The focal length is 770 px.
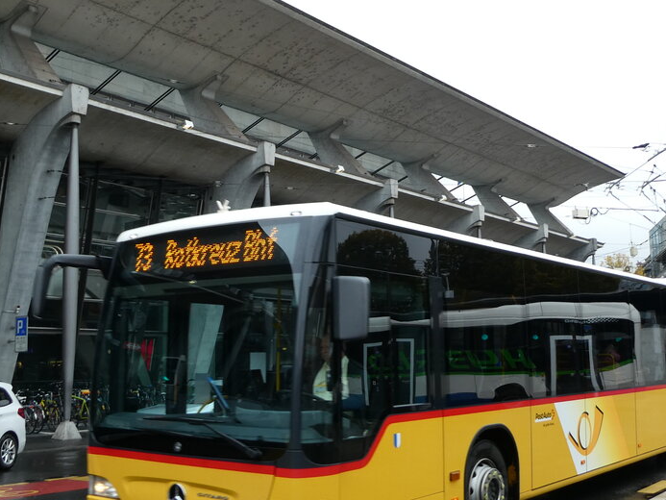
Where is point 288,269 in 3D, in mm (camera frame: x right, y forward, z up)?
(-321, 5544, -142)

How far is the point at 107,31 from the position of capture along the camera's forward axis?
70.8 ft

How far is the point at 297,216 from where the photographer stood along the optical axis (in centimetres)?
567

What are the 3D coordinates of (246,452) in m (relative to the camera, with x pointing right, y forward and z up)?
(-0.60, 5.27, -1.39)

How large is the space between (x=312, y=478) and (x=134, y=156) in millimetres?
20043

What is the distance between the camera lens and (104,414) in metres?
6.22

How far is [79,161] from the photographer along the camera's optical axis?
23295 mm

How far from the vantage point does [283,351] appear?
5.37 m

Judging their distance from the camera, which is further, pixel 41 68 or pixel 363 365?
pixel 41 68

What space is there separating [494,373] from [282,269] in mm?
2707

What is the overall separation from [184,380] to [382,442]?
1.57 metres

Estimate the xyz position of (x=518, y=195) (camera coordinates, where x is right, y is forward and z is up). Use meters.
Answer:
(10.06, 41.69, 2.95)

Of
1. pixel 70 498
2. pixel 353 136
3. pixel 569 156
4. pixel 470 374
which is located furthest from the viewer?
pixel 569 156

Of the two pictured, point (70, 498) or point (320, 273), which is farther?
point (70, 498)

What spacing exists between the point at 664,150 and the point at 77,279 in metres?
14.8

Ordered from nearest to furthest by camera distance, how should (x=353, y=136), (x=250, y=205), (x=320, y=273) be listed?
(x=320, y=273) < (x=250, y=205) < (x=353, y=136)

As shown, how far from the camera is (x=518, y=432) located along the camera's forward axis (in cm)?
750

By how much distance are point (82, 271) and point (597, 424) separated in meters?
16.0

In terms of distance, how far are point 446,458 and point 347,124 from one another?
24363 millimetres

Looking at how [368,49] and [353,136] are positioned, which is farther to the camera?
[353,136]

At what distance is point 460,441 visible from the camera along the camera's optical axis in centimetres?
668

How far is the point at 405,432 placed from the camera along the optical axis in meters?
6.02

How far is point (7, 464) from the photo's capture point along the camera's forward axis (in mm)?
13012
